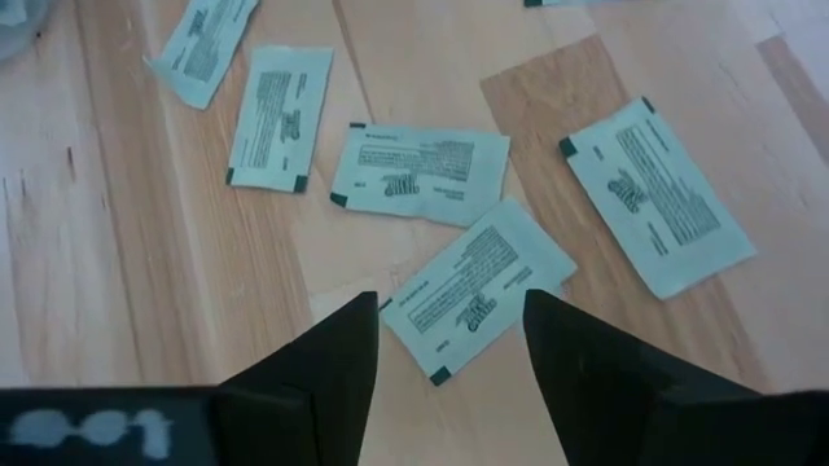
the green-and-white sachet located at column 275, row 141 longest visible dimension: 6 centimeters.
the green-and-white sachet located at column 275, row 141 z-depth: 17 centimeters.
